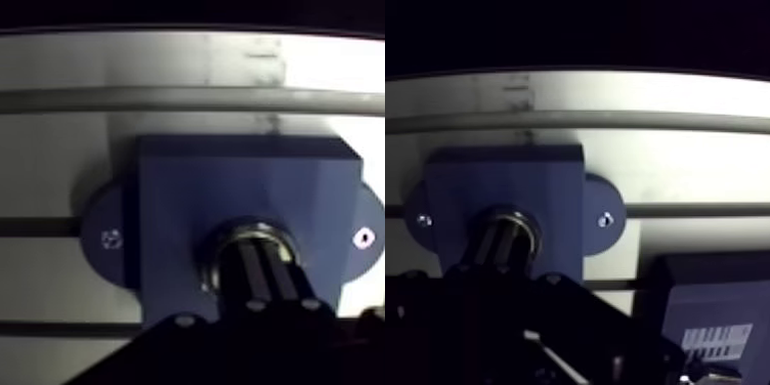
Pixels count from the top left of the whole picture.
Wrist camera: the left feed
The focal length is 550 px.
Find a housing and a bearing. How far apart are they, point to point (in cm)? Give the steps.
Housing: pixel (187, 184), depth: about 17.5 cm
Bearing: pixel (248, 233), depth: about 17.8 cm
Gap in the image plane: about 2.6 cm
Depth gap = 17.8 - 17.5 = 0.3 cm
Distance = sqrt(gap in the image plane^2 + depth gap^2) = sqrt(2.6^2 + 0.3^2) = 2.6 cm
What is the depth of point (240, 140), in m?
0.186
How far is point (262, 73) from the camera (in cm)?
18.4
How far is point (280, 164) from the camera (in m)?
0.173
